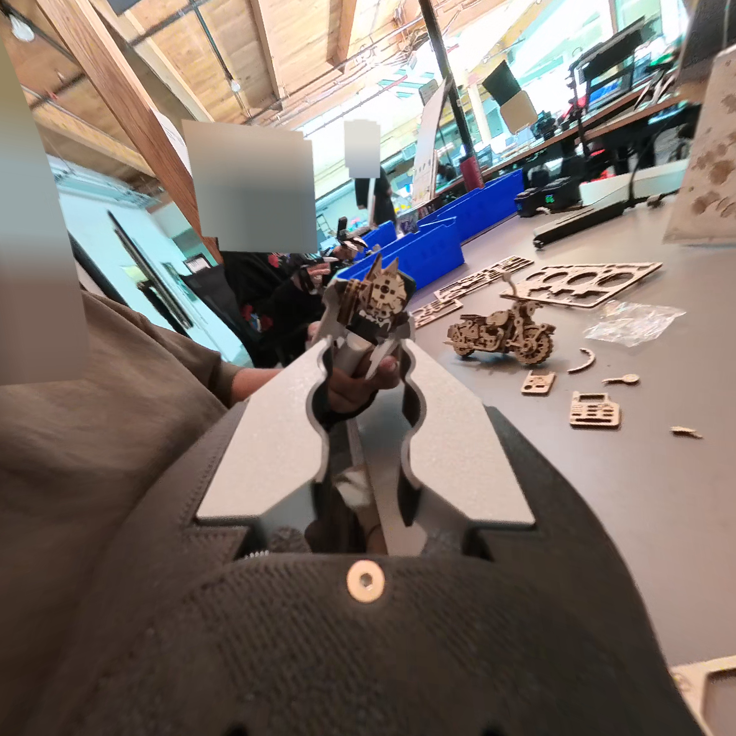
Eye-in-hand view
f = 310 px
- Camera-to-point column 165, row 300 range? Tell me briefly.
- Its depth is about 0.85 m.
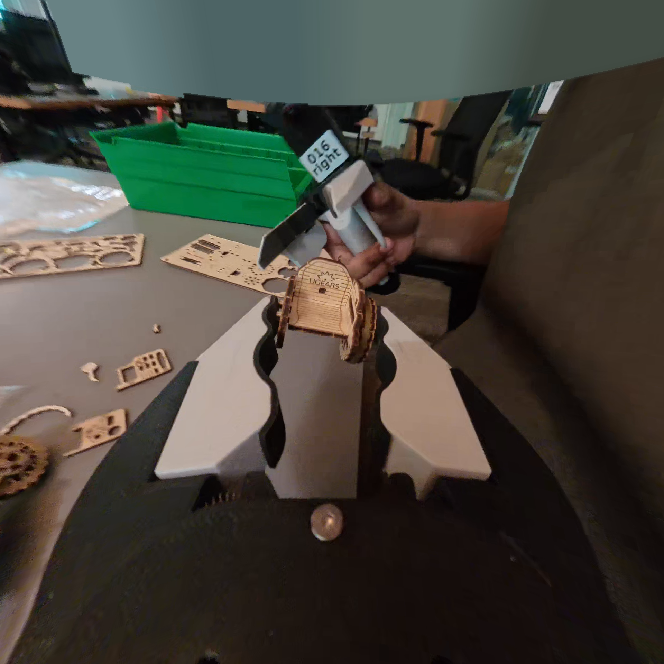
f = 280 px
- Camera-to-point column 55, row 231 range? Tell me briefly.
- Its depth is about 0.38 m.
